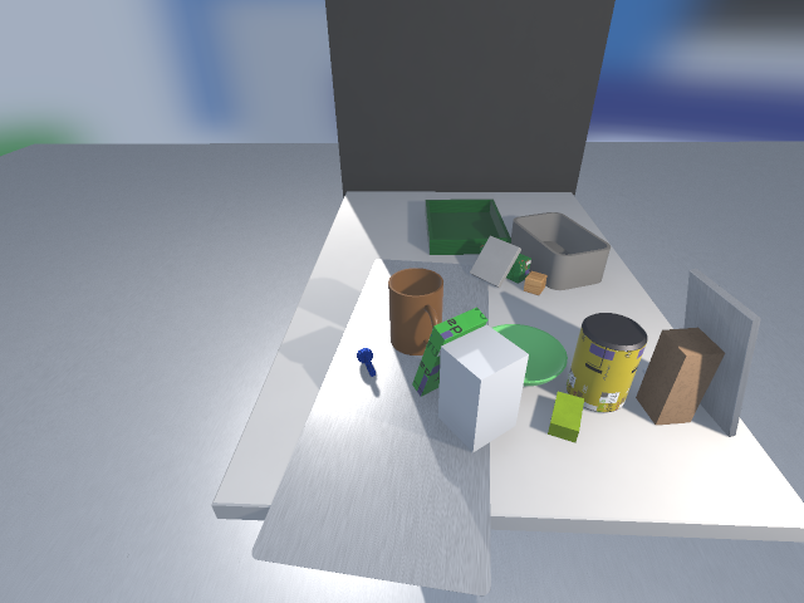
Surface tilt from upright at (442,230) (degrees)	90°
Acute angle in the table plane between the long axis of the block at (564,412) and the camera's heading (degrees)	25°
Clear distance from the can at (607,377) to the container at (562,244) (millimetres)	222 millimeters
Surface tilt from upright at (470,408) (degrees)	0°
